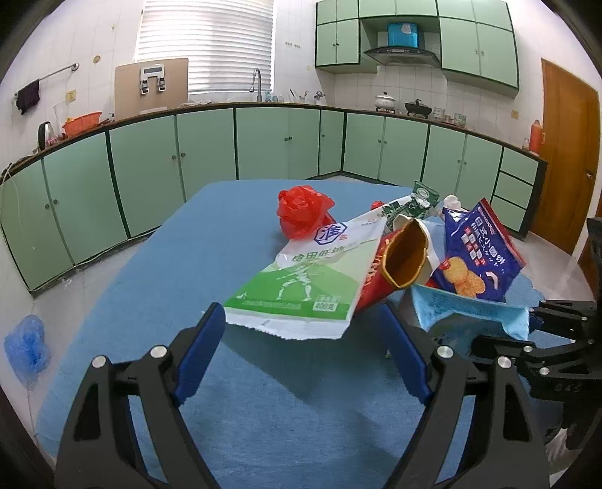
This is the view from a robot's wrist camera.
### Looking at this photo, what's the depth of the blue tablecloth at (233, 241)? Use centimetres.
The camera is 29.1 cm from the blue tablecloth at (233, 241).

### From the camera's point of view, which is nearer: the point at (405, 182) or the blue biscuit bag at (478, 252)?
The closer one is the blue biscuit bag at (478, 252).

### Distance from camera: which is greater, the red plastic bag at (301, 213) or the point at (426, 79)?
That's the point at (426, 79).

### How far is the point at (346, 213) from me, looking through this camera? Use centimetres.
37.3 cm from the camera.

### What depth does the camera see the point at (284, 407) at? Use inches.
The point at (284, 407) sits about 4.7 in away.

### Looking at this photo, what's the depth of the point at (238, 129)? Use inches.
56.9 in from the camera.

